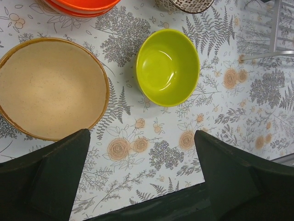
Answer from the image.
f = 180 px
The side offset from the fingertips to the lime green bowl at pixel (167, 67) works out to 1.7 in to the right.
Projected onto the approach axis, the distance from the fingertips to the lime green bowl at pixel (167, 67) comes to 7.1 in.
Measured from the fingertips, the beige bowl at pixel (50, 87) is 6.2 in away.
